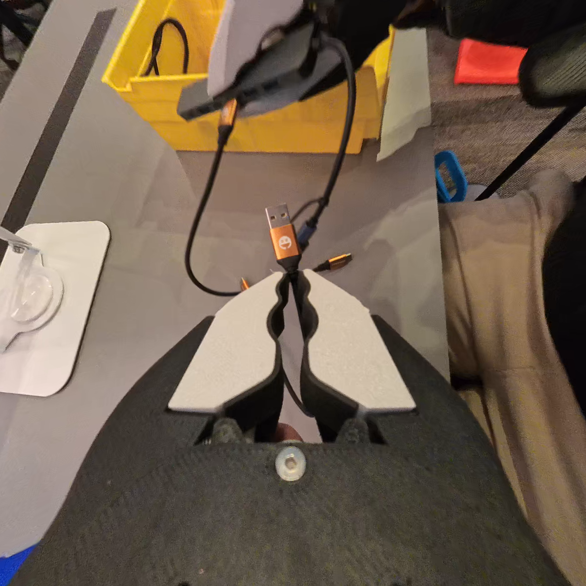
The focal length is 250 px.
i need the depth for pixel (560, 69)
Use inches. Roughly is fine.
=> The z-distance from the camera to pixel (560, 69) is 8 in.
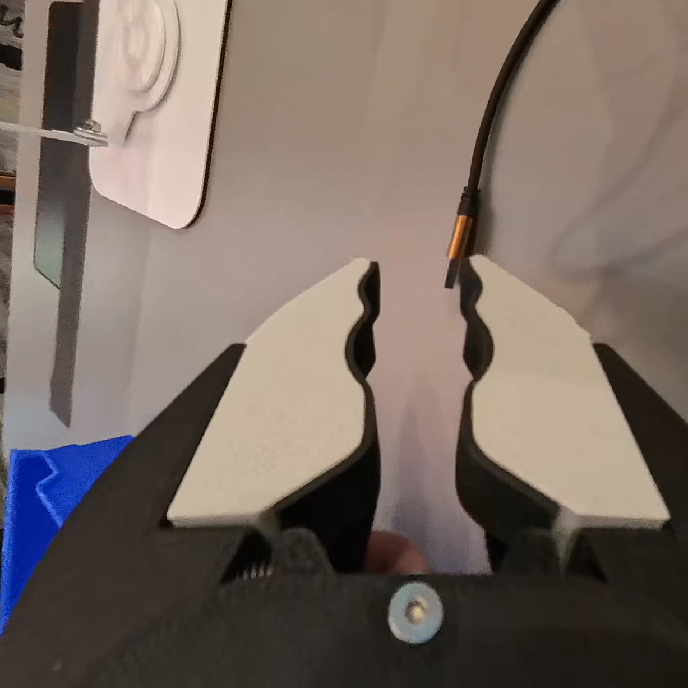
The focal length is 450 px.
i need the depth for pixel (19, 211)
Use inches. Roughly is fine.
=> The z-distance from the camera to pixel (19, 211) is 21 in.
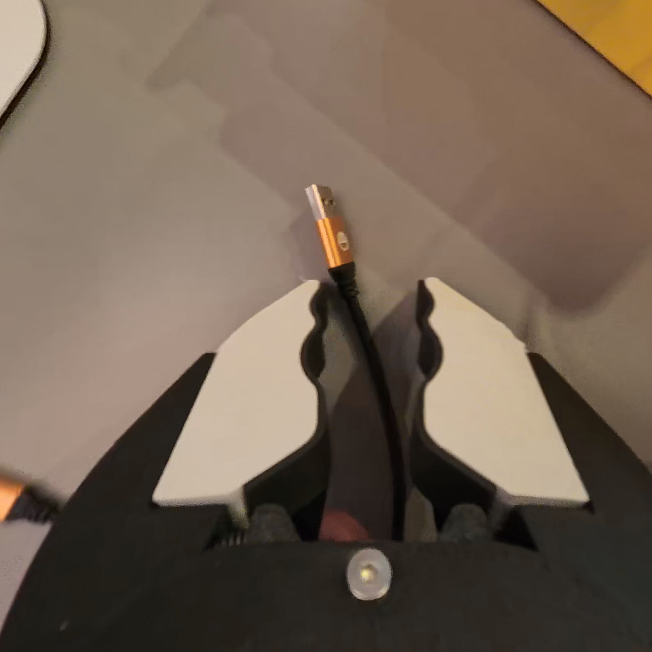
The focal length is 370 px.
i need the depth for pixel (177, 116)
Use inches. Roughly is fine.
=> The z-distance from the camera to pixel (177, 116) is 6 in.
